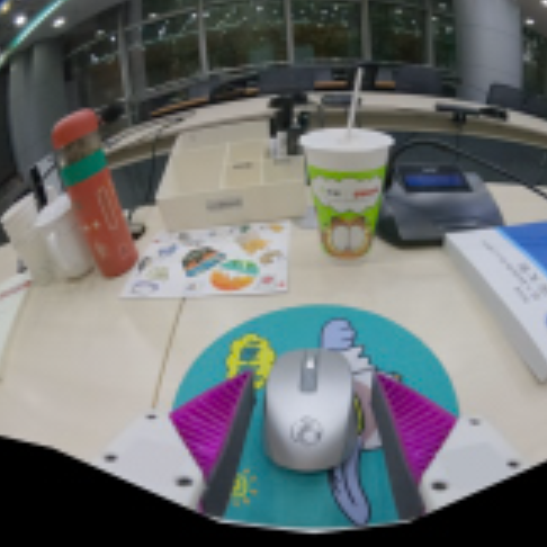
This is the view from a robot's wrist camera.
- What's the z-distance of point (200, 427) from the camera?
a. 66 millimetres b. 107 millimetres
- b
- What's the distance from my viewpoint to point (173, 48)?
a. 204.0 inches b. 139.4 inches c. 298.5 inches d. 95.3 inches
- b
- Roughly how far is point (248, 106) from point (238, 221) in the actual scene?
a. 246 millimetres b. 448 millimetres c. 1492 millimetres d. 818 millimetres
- c
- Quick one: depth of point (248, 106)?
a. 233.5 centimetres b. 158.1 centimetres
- b
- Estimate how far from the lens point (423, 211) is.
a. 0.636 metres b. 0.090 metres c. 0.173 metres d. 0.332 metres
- d
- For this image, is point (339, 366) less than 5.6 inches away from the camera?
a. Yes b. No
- b
